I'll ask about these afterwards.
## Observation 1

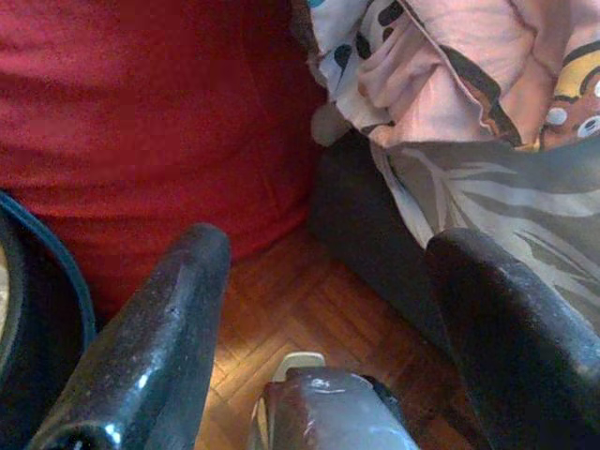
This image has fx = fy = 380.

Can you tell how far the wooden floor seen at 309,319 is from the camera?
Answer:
566 mm
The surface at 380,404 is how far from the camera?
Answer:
205 mm
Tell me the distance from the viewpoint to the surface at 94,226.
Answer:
383 mm
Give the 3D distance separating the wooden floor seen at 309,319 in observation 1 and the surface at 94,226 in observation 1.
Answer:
322 mm
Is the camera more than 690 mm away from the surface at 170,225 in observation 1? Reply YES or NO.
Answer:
NO
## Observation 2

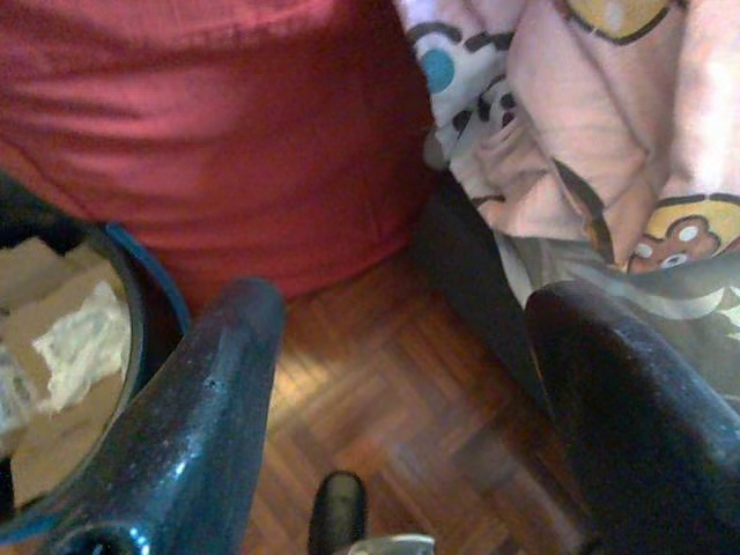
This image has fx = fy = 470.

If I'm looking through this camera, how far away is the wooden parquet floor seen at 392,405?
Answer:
647 mm
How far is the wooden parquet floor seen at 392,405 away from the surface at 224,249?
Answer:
323 mm
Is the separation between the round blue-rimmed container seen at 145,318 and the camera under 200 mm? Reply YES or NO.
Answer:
NO
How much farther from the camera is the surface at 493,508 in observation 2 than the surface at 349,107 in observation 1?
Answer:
296 mm
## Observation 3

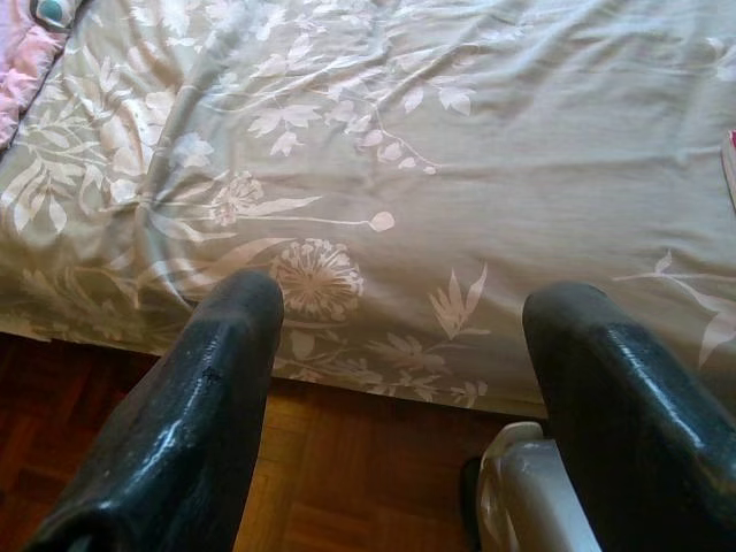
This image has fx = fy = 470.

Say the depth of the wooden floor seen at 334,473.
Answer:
774 mm
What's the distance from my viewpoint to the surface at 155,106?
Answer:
503 mm
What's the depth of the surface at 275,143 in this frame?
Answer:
464 mm
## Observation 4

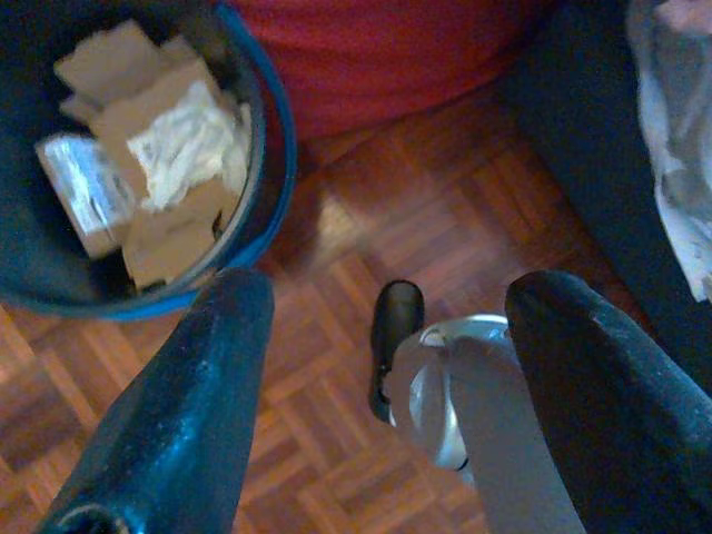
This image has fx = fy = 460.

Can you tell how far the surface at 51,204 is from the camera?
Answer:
497 mm
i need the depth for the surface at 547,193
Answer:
642 mm
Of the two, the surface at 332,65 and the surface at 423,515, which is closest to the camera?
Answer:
the surface at 332,65
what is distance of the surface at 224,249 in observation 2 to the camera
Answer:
477 mm
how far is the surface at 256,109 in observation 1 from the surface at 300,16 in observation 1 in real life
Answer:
158 mm
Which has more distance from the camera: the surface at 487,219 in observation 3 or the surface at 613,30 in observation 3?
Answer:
the surface at 613,30 in observation 3
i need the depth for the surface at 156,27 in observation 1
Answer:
280 mm
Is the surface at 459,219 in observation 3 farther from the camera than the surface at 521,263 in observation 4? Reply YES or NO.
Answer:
NO
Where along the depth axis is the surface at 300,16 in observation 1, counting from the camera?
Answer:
263 mm
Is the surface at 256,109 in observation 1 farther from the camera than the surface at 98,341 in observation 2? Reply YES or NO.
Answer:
NO
